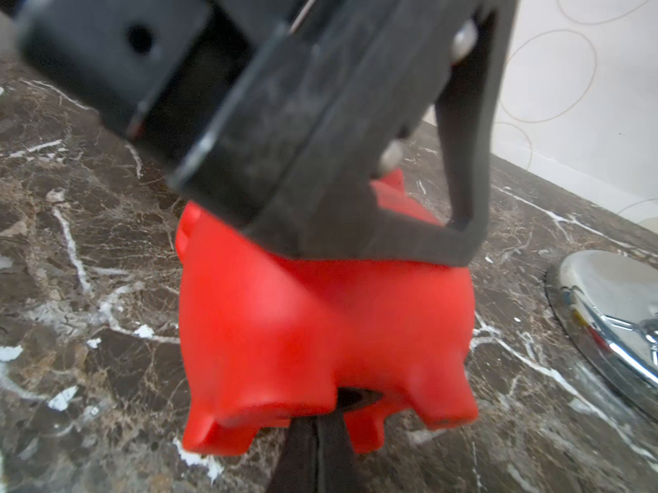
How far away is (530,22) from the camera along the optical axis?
1.255 ft

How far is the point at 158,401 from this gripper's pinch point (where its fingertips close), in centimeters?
8.5

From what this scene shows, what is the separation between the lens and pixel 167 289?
16.6 cm

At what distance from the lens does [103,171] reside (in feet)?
0.73

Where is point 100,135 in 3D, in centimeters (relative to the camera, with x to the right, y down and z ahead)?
(-22.3, -10.1, 25.6)

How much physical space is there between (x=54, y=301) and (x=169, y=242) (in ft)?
0.22

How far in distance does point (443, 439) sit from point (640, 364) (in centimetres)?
14.4

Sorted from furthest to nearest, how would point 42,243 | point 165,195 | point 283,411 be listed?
point 165,195 → point 42,243 → point 283,411

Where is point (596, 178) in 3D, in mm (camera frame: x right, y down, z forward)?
(373, -89, 405)

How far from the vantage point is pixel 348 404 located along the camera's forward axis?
0.09 metres

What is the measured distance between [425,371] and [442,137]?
0.06m

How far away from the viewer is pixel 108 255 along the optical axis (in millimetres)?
172

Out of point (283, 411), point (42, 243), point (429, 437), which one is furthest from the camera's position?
point (42, 243)

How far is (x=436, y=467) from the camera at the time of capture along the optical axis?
0.446ft

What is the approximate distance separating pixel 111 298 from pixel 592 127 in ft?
1.84

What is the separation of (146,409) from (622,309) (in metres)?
0.31

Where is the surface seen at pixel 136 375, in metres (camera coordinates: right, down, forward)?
(-0.095, 0.060, 0.132)

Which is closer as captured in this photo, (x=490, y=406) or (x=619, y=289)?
(x=490, y=406)

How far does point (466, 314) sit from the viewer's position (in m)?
0.10

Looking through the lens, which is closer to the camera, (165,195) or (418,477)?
(418,477)

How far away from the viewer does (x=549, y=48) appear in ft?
1.25

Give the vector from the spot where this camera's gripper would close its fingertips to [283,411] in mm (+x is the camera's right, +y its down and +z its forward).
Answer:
(-7, -12, -27)

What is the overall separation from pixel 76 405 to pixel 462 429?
18.9 centimetres

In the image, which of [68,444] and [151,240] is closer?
[68,444]

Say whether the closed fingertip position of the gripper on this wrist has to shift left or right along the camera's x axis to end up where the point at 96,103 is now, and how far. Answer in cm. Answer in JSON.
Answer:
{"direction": "left", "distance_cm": 2.4}

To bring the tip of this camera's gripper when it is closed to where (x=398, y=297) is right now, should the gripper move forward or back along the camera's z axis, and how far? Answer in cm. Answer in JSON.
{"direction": "back", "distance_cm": 1.7}

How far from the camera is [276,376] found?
0.220ft
